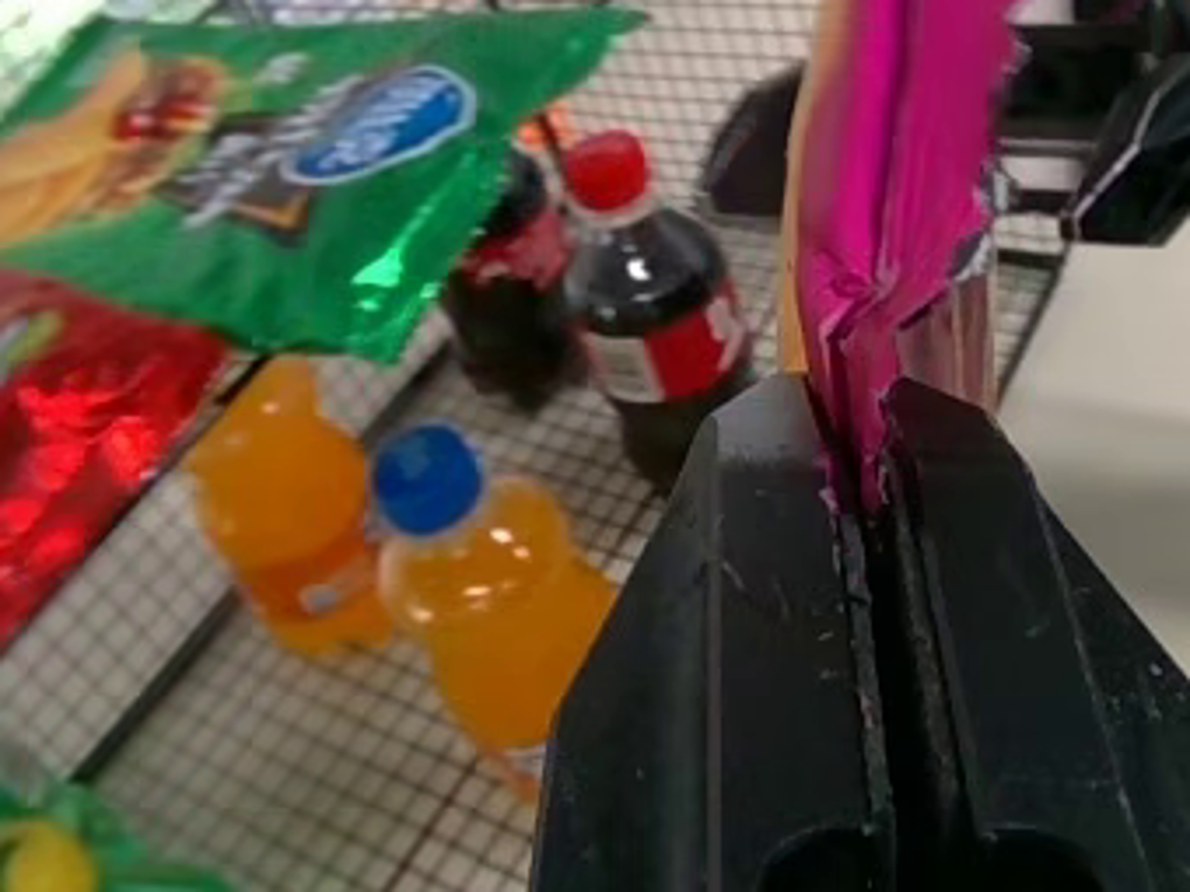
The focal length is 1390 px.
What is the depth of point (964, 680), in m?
0.064
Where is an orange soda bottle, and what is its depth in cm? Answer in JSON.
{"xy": [484, 575], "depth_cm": 37.7}
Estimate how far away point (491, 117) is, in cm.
33.2
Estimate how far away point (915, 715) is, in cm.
6.6
